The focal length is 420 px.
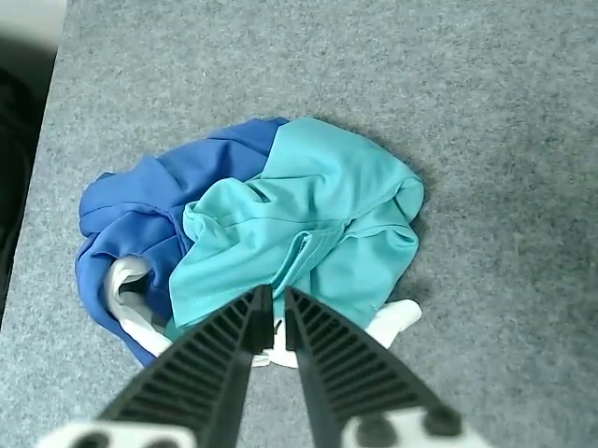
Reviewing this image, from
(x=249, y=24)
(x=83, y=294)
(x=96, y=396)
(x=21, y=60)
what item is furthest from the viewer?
(x=21, y=60)

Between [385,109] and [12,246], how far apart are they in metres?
0.424

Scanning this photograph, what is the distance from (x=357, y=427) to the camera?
0.075 metres

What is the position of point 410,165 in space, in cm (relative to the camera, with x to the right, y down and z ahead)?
(8.9, -4.7, 33.2)

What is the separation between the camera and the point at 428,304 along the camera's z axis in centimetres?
30.7

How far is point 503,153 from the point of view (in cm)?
31.4

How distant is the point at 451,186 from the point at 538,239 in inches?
2.72

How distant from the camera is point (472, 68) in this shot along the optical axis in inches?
13.19

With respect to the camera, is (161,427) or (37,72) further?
(37,72)

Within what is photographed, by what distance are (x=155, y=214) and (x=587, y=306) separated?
298 millimetres

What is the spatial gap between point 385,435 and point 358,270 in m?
0.220

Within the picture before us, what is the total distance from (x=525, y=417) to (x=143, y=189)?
0.302 metres

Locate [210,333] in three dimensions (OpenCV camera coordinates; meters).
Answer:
(-0.022, 0.028, 0.108)

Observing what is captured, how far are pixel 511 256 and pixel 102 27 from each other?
47.5cm

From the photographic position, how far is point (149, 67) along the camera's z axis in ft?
1.440

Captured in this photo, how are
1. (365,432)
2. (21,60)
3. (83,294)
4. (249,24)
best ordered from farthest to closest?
(21,60) → (249,24) → (83,294) → (365,432)

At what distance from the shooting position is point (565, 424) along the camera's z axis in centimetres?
26.7

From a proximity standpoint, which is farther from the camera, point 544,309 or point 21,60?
point 21,60

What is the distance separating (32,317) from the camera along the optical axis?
416mm

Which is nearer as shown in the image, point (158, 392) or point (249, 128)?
point (158, 392)

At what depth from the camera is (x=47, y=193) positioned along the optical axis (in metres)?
0.444

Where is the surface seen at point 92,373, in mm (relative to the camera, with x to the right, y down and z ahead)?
(-185, 134, 382)

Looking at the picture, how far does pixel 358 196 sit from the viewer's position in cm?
29.1
